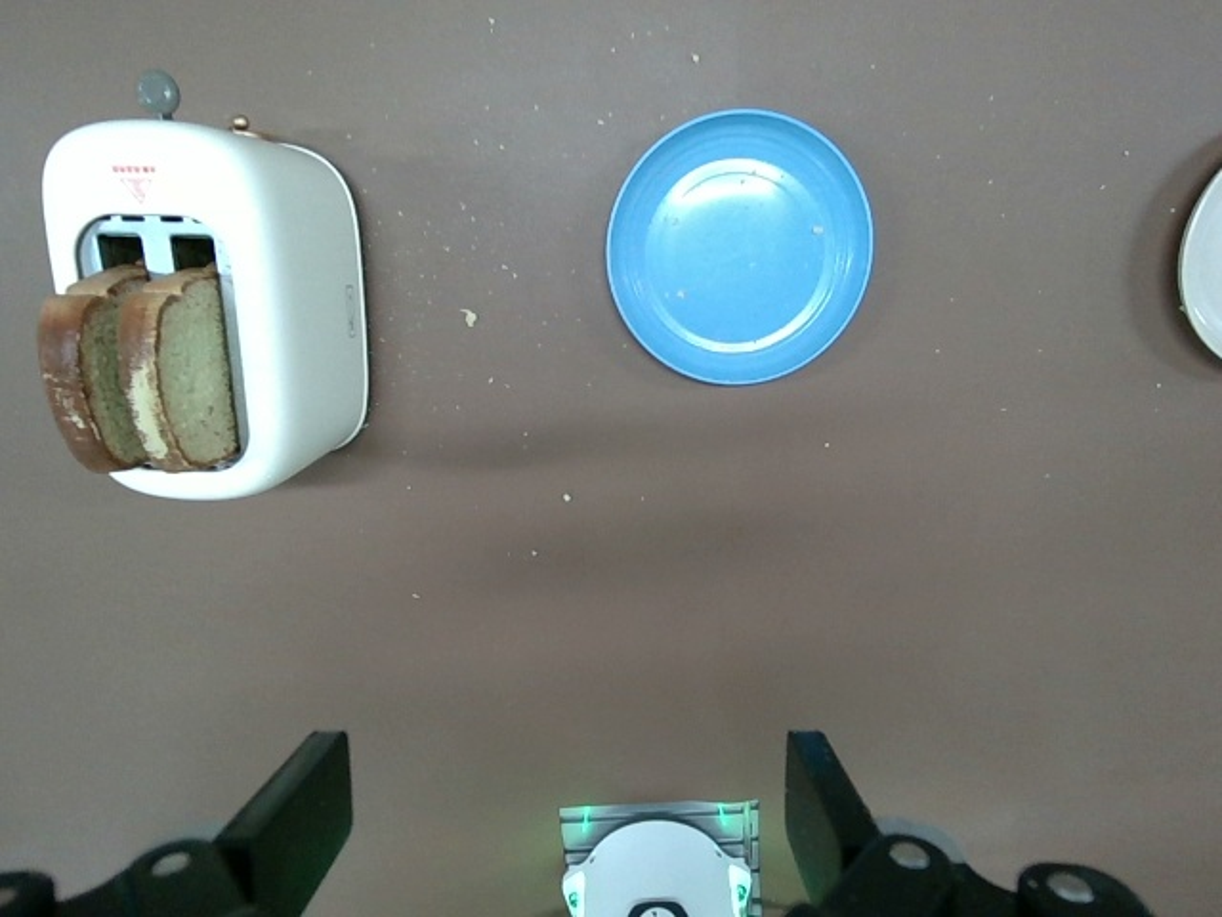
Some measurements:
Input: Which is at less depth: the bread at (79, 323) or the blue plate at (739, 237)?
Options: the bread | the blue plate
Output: the bread
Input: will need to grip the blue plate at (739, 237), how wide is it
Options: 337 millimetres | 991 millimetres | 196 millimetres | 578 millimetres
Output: 196 millimetres
